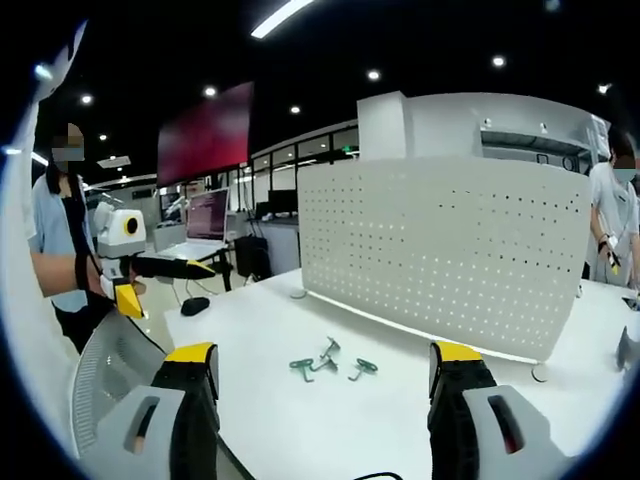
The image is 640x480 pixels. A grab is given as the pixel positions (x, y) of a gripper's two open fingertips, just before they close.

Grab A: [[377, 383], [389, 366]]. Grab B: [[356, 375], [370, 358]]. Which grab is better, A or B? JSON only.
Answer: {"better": "B", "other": "misses"}

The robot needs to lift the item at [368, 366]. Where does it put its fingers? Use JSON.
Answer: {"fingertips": [[359, 376], [373, 359]]}

